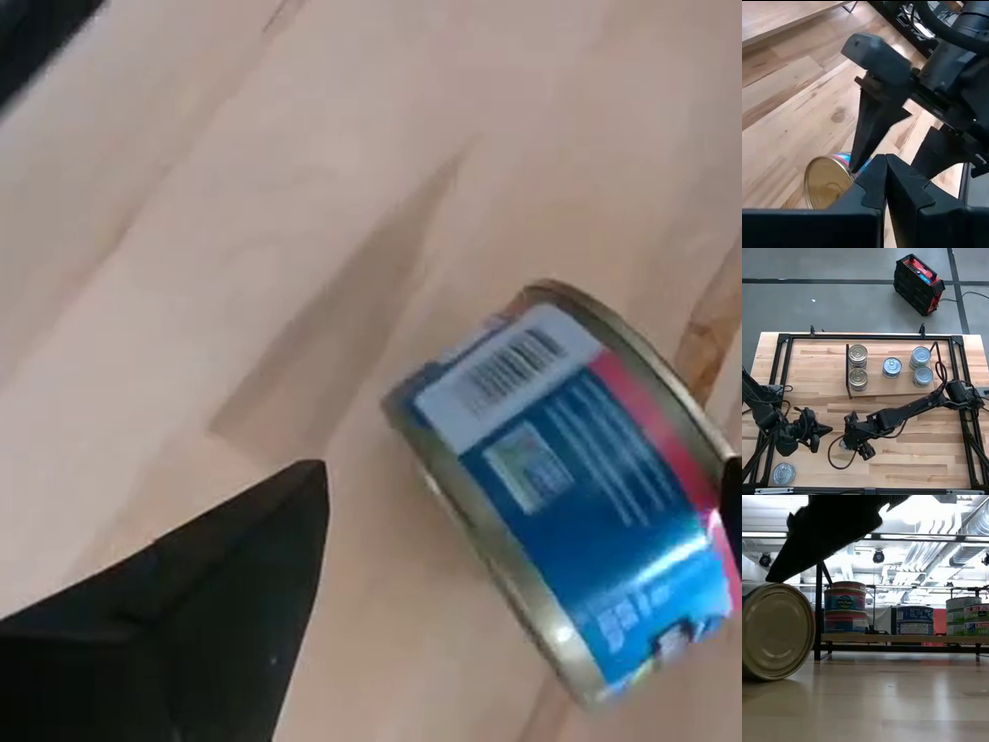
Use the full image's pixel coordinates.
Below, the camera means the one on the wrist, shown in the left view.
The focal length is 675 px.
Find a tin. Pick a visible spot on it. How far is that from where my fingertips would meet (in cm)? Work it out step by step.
Where the fingertips would meet: pixel (536, 487), depth ≈ 10.9 cm
Tin: pixel (571, 495), depth ≈ 11.0 cm
Ahead = object depth - fingertip depth = 11.0 - 10.9 = 0.1 cm
Right of the fingertips ≈ 0.6 cm
Down from the fingertips ≈ 0.2 cm
Distance = √(ahead² + right² + down²) = √(0.1² + 0.6² + 0.2²) = 0.6 cm
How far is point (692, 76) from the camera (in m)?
0.24
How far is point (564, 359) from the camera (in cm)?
11.9
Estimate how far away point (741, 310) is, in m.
0.22
